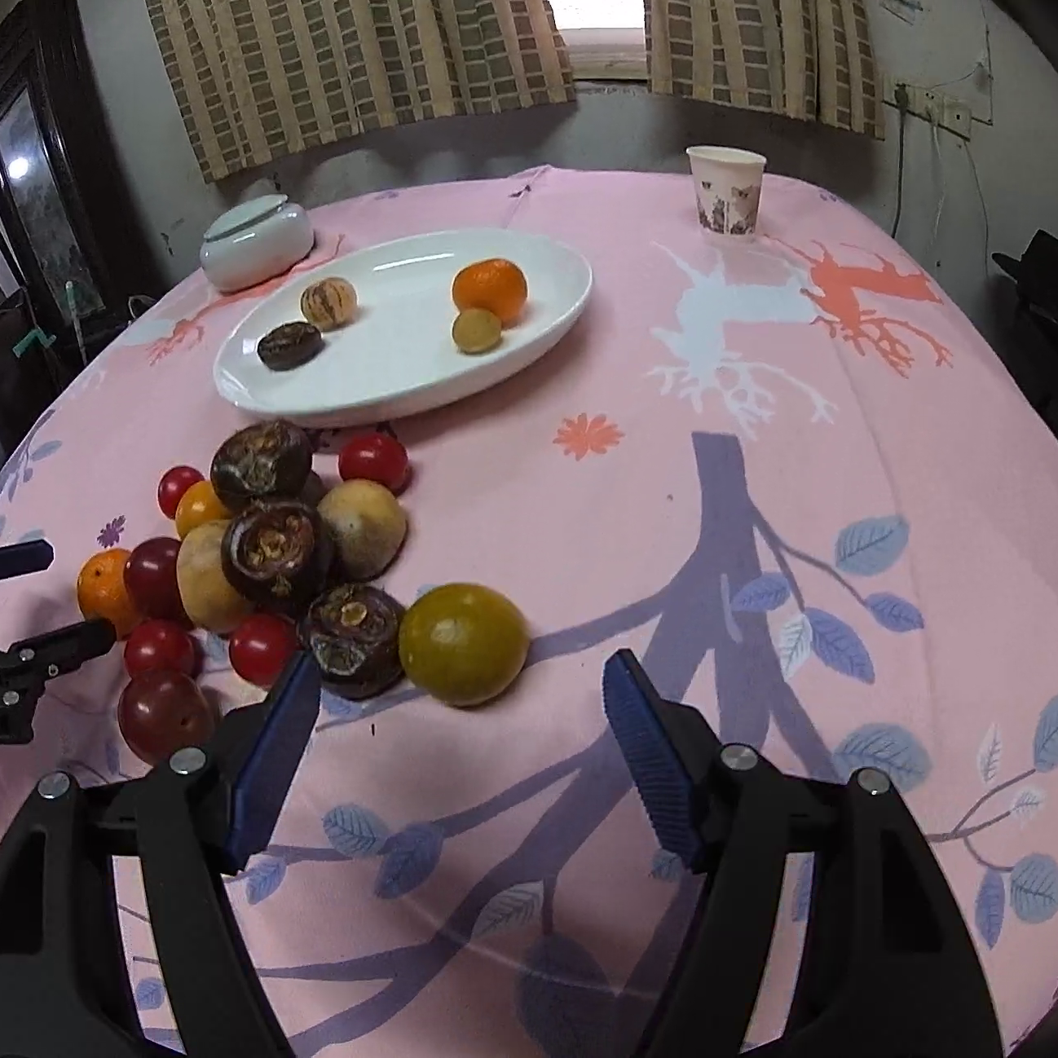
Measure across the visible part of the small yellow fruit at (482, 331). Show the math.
Actual span ≈ 2.8 cm
Opposite edges: (451, 331), (501, 331)
Span in the image = 501 - 451 = 50 px
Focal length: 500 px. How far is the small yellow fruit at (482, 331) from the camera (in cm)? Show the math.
Distance from the camera = focal length * actual span / span in the image = 500 * 2.8 / 50 = 28.0 cm
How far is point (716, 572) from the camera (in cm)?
17.3
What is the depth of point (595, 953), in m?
0.10
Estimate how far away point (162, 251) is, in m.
1.21
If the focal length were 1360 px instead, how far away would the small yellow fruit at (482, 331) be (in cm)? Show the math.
Distance from the camera = focal length * actual span / span in the image = 1360 * 2.8 / 50 = 76.2 cm
